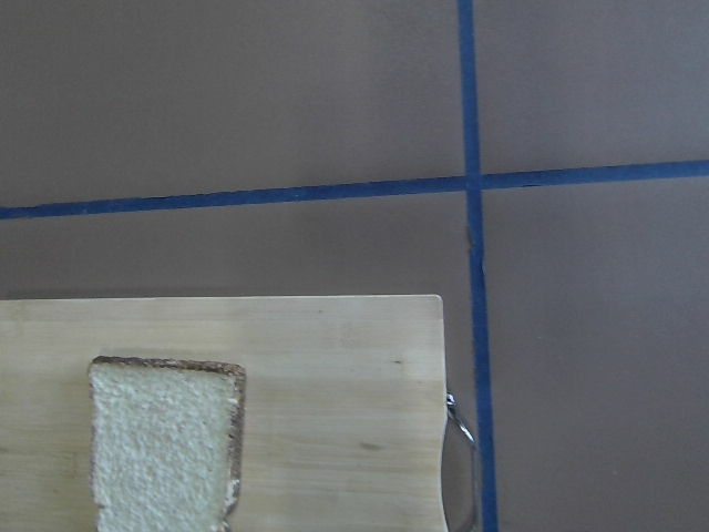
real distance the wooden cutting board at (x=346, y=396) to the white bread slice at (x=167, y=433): 12.7 cm
